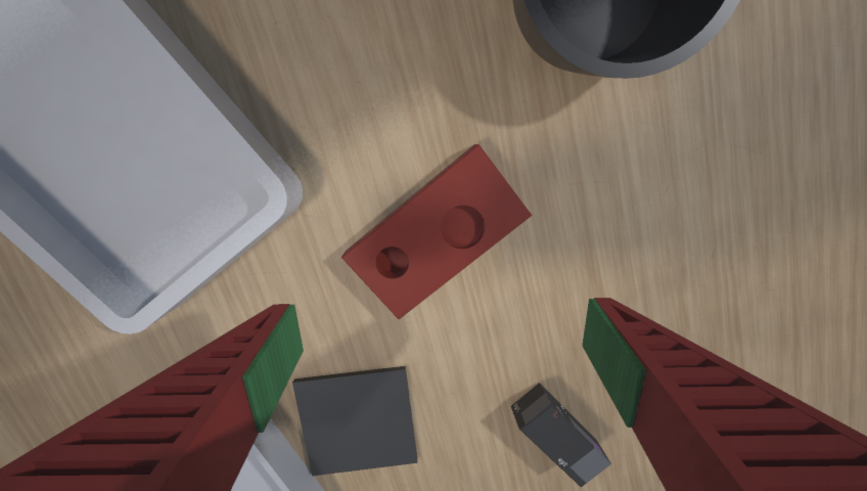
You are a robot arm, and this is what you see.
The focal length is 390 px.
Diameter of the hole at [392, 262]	1.5 cm
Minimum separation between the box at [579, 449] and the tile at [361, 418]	5.3 cm
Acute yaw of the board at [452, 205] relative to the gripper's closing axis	38 degrees
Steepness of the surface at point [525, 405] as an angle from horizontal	90 degrees
